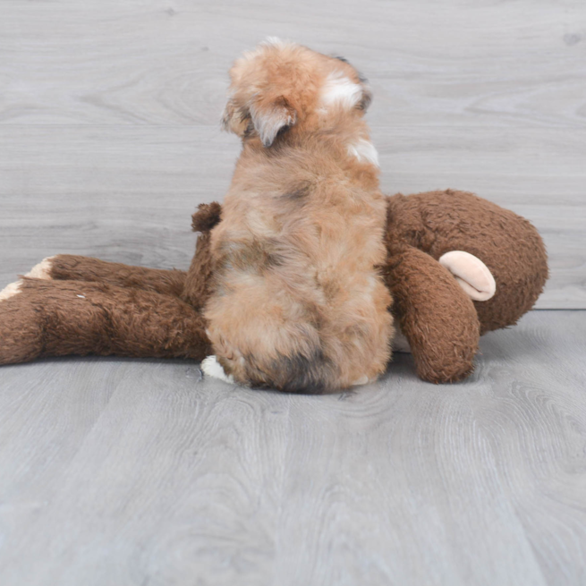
[INFO] sensor-to-stuffed teddy bear at 163,306 distance (cm): 75.8
[INFO] additional distance the point at 11,43 beyond the puppy at 298,230 (cm): 17.0
[INFO] the point at 259,186 camera depth (cm): 70.2
